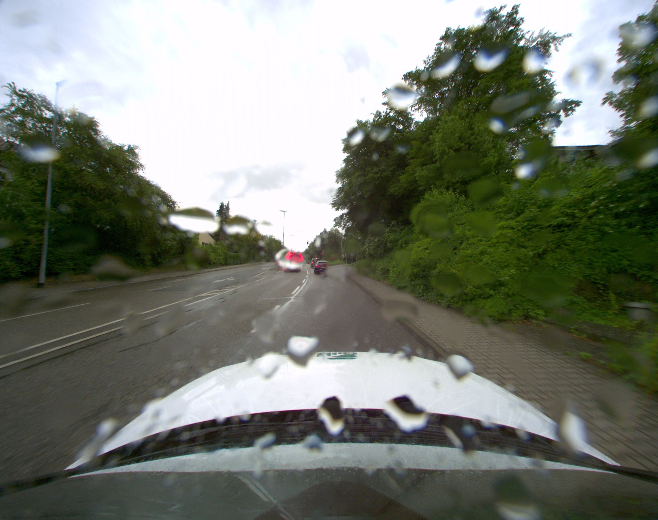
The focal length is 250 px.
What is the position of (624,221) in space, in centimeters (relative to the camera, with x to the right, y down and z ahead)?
(722, -91, 611)

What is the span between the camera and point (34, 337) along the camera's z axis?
198 inches

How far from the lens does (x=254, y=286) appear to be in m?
14.2

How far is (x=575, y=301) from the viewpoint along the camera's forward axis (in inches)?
224

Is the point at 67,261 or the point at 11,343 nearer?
the point at 11,343

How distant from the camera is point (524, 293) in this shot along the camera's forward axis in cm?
580

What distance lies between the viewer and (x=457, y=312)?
650 cm

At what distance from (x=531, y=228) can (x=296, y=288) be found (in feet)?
33.8

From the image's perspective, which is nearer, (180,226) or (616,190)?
(616,190)

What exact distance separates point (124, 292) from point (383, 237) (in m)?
17.1

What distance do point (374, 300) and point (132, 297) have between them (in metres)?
10.1

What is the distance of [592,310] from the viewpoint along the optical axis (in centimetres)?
549

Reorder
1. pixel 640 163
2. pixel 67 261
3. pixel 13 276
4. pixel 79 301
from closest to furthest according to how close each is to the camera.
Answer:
1. pixel 640 163
2. pixel 79 301
3. pixel 13 276
4. pixel 67 261

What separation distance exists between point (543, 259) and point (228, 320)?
28.4 ft

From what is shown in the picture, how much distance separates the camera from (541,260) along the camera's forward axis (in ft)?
22.2

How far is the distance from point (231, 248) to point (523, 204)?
6009cm

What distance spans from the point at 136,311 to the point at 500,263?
421 inches

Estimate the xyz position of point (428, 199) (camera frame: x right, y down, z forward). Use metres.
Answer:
(4.64, -2.84, 12.00)

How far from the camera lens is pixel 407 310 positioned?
6.84 metres

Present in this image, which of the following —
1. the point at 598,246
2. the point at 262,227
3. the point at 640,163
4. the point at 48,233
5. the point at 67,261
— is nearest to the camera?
the point at 640,163

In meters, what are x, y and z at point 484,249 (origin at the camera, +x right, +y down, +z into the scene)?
(4.38, -0.26, 7.15)

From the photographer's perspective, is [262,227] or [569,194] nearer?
[569,194]

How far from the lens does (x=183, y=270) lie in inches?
1026
